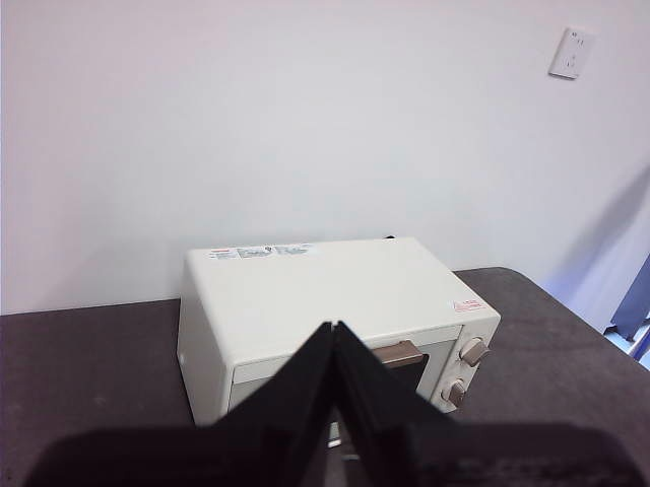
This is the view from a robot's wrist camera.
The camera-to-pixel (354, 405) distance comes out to 3.5 inches.
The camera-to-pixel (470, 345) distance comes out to 23.7 inches.
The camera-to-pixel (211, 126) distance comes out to 26.9 inches.
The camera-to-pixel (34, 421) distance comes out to 22.2 inches.
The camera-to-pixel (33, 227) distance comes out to 25.9 inches.
